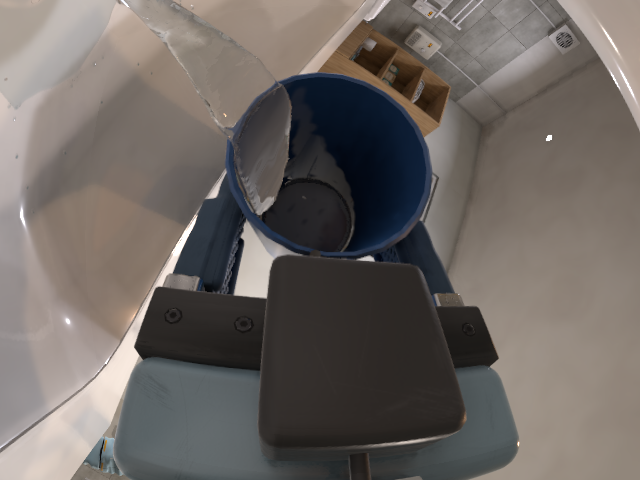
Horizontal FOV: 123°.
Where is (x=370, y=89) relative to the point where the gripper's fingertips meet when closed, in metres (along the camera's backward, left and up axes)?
(0.053, -0.023, 0.036)

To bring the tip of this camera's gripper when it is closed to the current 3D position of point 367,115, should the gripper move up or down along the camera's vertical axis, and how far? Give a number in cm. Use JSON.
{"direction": "up", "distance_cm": 3.0}

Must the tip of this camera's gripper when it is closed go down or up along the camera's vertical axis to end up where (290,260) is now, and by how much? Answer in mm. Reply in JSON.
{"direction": "down", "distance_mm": 26}

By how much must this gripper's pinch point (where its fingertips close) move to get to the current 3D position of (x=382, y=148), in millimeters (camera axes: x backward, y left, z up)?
(30, -32, 19)

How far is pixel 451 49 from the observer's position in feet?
7.603

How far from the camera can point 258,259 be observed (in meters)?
1.885

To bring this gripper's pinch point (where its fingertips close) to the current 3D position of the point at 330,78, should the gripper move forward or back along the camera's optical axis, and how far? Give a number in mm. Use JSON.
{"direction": "back", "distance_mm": 54}

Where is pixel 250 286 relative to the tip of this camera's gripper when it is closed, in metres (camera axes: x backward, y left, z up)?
(-1.681, 0.435, -0.316)

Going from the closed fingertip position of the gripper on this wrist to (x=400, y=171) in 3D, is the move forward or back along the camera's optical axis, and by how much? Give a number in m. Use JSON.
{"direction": "back", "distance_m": 0.037}

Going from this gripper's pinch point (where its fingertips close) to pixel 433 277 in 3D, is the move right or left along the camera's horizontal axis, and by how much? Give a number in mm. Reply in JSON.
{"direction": "right", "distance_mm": 45}

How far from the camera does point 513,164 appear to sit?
2202 mm

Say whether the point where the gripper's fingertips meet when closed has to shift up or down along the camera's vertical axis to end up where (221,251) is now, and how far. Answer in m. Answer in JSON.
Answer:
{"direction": "down", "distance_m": 0.026}

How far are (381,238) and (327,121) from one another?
61 mm

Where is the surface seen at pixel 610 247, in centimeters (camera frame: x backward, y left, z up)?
(-107.1, -157.3, -4.1)

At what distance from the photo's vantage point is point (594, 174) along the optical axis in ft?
4.355

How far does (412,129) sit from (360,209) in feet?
0.237

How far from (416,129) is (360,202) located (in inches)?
2.80

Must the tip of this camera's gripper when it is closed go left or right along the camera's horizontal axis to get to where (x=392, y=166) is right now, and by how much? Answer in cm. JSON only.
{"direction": "right", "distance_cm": 3.6}

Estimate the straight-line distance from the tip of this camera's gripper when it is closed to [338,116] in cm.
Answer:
4.7

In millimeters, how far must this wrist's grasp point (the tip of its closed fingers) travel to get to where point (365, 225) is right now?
32
